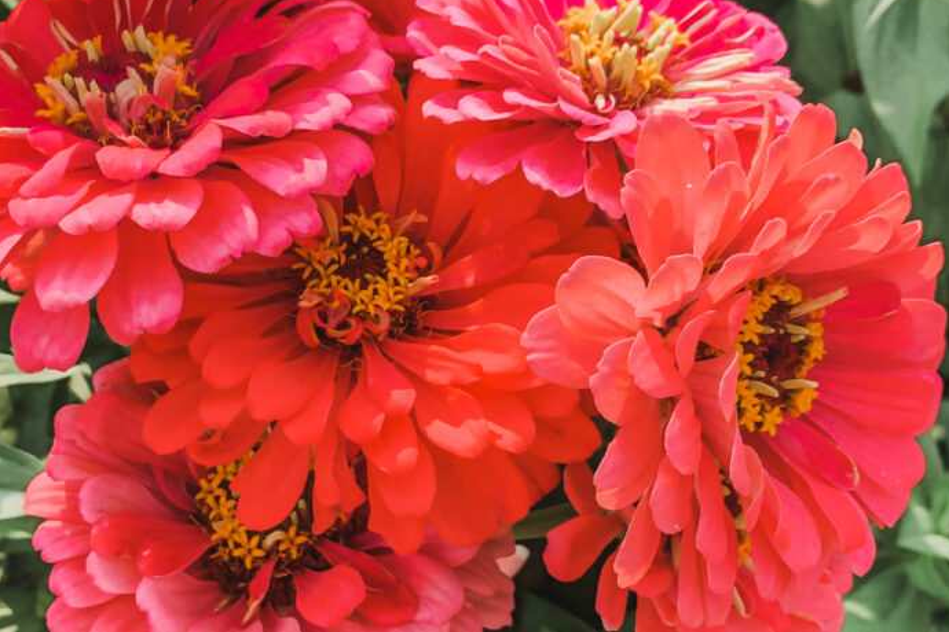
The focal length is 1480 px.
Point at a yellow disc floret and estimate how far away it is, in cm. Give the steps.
Location: (779, 353)
Edges: (764, 433), (792, 283)
Span in pixels = √((792 − 764)² + (433 − 283)²) = 153 px
True span ≈ 2.6 cm
Depth = focal length × true span / span in pixels = 1480 × 2.6 / 153 = 25.2 cm
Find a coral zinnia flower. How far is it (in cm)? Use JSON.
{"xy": [121, 150], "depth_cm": 23.1}
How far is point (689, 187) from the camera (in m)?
0.225
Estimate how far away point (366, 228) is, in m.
0.259
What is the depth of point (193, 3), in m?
0.269
